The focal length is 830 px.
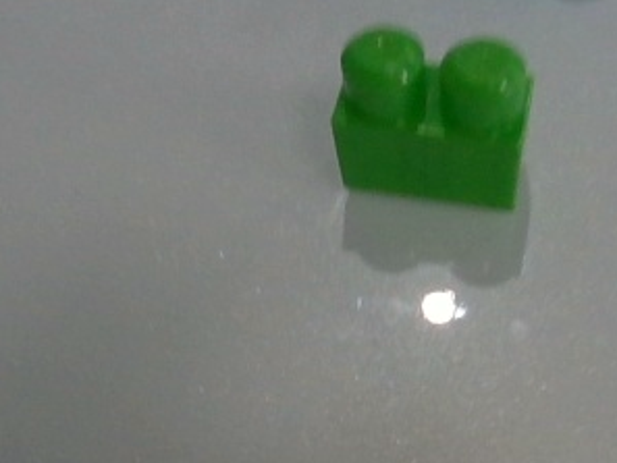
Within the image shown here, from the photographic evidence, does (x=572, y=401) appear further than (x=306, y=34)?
No

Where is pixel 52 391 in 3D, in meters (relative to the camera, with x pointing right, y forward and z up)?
(-0.086, 0.287, -0.055)

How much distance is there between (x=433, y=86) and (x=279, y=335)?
0.098m

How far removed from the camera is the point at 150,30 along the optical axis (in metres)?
0.374

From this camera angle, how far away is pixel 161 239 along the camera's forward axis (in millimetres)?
314

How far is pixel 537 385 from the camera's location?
261mm

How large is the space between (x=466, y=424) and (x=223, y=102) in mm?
166

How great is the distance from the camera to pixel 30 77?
1.214 feet

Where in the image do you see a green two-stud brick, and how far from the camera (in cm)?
(433,121), 27.2 cm

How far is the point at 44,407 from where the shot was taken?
11.21 inches

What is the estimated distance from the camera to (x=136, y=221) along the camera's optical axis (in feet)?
1.050

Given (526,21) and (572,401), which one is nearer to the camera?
(572,401)

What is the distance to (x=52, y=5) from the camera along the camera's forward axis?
39.3 centimetres

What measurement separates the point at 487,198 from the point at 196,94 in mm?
131

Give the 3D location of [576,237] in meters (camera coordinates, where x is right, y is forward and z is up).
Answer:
(0.095, 0.288, -0.002)

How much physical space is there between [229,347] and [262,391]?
0.067 feet

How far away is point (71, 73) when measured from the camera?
36.7cm

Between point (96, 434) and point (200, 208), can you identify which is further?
point (200, 208)
